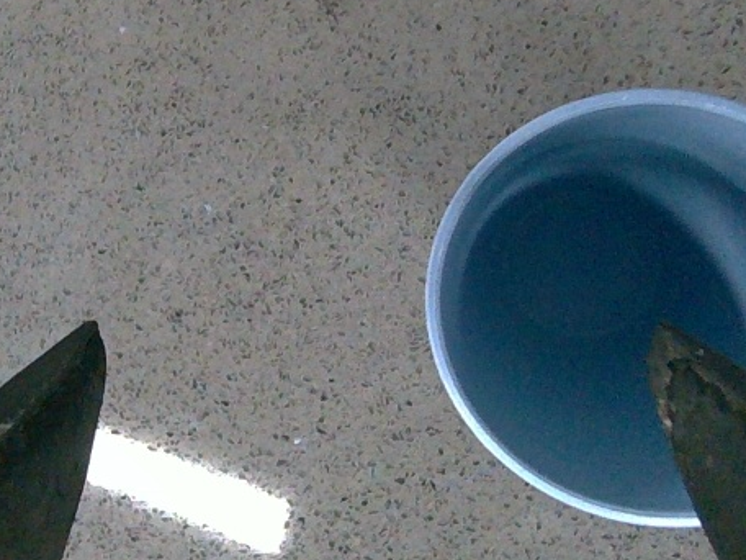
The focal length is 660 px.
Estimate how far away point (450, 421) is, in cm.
21.7
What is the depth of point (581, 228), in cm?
20.7
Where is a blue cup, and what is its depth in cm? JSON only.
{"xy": [637, 210], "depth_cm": 20.2}
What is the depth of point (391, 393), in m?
0.22
